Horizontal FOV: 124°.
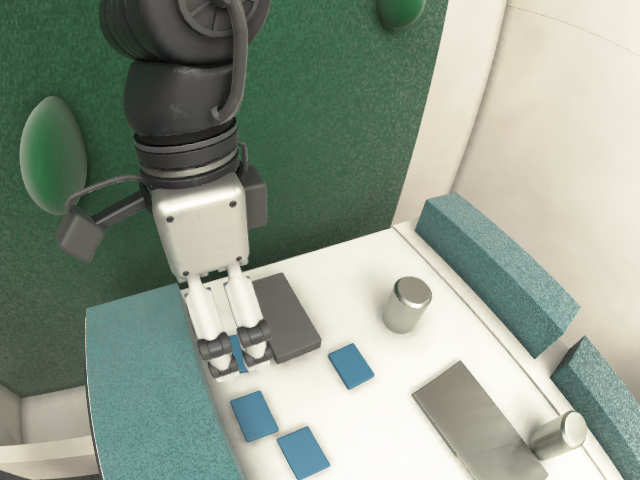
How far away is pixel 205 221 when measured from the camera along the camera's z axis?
0.498 feet

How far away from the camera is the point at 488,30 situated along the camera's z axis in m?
0.797

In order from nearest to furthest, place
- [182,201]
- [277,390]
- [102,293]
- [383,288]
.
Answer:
[182,201], [277,390], [383,288], [102,293]

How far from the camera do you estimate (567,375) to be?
28.9 cm

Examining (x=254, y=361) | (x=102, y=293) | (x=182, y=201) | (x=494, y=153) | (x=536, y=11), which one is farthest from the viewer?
(x=494, y=153)

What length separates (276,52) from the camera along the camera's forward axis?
41.7 centimetres

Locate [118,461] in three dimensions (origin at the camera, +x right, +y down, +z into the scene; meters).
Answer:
(-0.188, 0.206, 0.175)

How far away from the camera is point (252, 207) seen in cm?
19.5

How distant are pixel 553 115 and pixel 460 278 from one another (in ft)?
2.816

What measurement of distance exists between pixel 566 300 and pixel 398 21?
0.543 metres

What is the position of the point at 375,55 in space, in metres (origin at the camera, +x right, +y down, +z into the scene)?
(0.109, -0.363, 0.498)

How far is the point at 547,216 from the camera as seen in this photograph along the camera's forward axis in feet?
2.997

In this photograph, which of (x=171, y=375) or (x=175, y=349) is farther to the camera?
(x=175, y=349)

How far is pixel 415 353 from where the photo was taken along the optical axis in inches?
14.13

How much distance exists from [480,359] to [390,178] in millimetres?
523

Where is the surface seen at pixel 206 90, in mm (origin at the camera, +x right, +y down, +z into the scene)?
(-51, -67, 114)

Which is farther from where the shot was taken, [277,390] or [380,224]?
[380,224]

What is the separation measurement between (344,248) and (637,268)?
105.5 cm

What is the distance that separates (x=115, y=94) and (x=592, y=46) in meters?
1.301

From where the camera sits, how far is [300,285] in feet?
1.407

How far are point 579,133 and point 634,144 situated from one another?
0.714ft

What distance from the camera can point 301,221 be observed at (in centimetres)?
70.3

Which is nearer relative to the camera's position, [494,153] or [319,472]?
[319,472]
